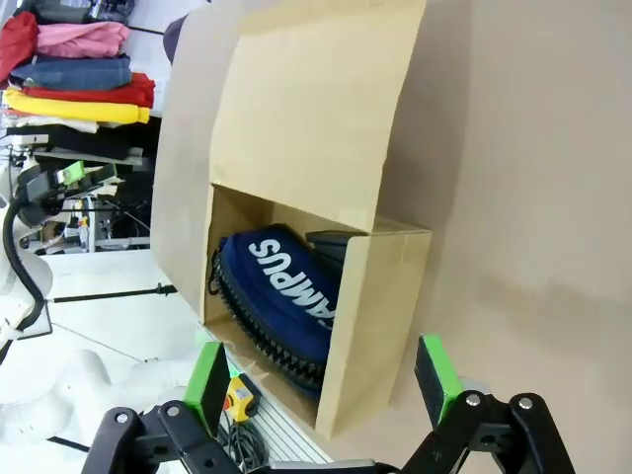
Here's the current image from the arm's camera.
how far pixel [132, 207] from the stapler at [330, 242]
Answer in millimeters. No need to be exact. Number only.
Answer: 3097
Which is closer to the camera if you compare the stapler at [330, 242] and pixel [330, 388]?
Answer: pixel [330, 388]
Calculate the distance from pixel [330, 388] to pixel [494, 67]. Answer in millimeters. No need to be exact. Number only.
Answer: 286
